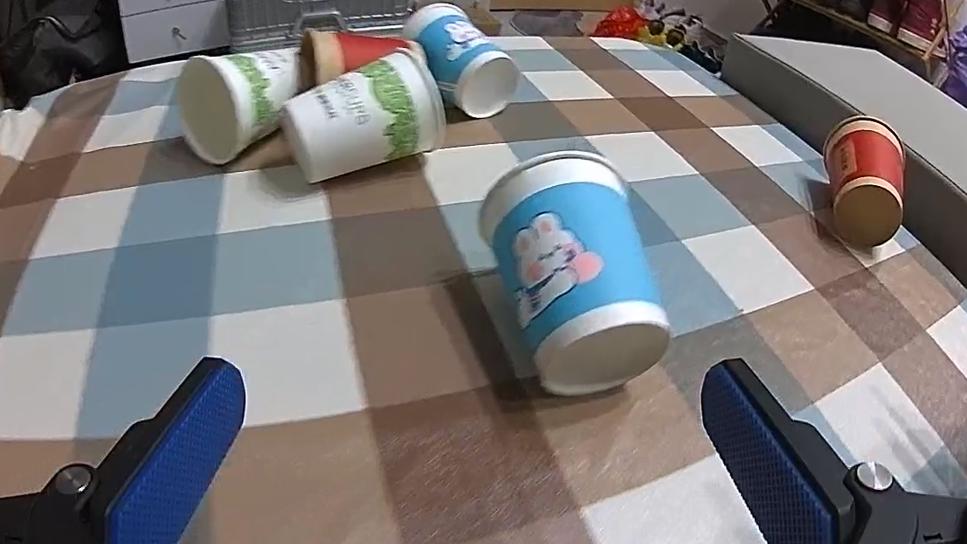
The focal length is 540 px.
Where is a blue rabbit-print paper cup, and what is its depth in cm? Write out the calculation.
Position in the image: (557, 223)
Endpoints: (532, 158), (623, 383)
Apparent span = sqrt((623 - 532)^2 + (383 - 158)^2) = 243 px
Physical span: about 9.9 cm
Distance = focal length * physical span / apparent span = 540 * 9.9 / 243 = 22.0 cm
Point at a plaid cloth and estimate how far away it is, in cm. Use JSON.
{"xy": [417, 534], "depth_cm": 15.6}
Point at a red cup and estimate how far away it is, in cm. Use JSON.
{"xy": [863, 153], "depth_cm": 30.2}
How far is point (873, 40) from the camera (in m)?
1.098
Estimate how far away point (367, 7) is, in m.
1.271
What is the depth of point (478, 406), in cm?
20.2
